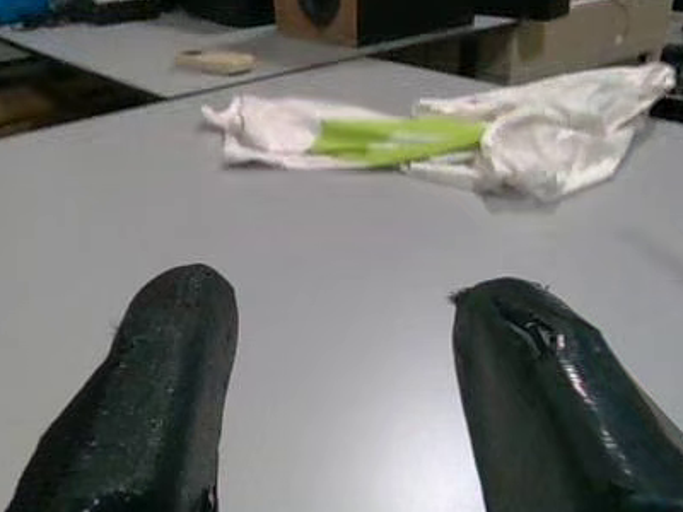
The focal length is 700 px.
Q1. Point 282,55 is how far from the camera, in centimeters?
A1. Roughly 101.7 centimeters.

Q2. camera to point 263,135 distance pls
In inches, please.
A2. I'd say 26.3 inches.

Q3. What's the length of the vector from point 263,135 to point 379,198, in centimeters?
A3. ~16.1 centimeters

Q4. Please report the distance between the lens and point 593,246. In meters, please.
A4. It's 0.486 meters away.

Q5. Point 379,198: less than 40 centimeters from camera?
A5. No

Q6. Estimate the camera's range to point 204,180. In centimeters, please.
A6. Point 204,180 sits about 61.2 centimeters away.

